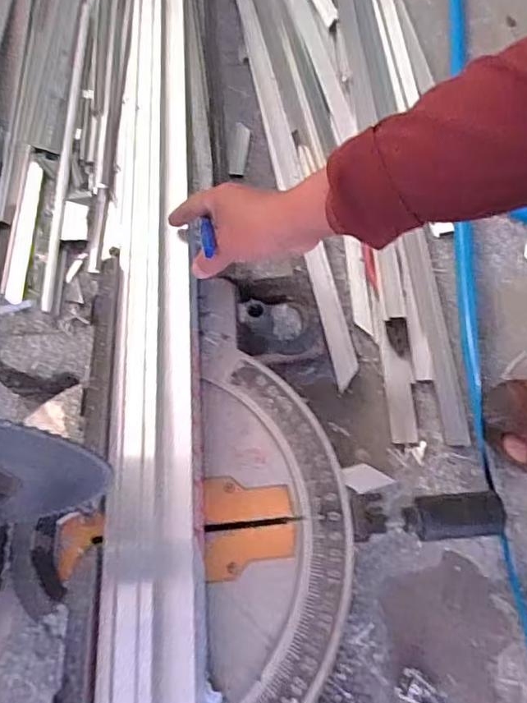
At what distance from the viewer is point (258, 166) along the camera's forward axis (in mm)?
827

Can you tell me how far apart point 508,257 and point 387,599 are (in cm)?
43.0

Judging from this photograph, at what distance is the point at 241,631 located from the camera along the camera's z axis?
0.471 m

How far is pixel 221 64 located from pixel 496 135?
699 millimetres

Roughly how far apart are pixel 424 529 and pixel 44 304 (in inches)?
20.51

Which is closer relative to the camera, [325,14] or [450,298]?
[450,298]

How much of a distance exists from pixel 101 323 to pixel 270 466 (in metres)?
0.195

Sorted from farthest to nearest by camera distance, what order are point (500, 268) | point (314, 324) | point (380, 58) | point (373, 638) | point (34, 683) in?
point (380, 58), point (500, 268), point (314, 324), point (373, 638), point (34, 683)

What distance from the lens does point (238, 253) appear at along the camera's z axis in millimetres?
479

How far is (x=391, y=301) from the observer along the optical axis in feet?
2.275

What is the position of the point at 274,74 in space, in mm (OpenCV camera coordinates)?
(18, -444, 877)

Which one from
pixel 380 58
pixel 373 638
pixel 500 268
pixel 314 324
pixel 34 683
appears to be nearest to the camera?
pixel 34 683

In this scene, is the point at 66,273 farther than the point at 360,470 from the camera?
Yes

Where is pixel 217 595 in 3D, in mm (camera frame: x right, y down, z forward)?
(-35, 186, 481)

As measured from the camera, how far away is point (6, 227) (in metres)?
0.797

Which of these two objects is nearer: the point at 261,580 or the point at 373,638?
the point at 261,580

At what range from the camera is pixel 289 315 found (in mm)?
639

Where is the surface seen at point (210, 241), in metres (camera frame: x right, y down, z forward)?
(-0.043, -0.092, 0.468)

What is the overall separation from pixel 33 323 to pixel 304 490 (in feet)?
1.401

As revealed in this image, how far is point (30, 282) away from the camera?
76.2 cm

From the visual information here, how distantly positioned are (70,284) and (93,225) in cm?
9.0

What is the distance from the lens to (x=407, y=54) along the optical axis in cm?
84.3

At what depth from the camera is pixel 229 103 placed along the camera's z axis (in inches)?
33.92
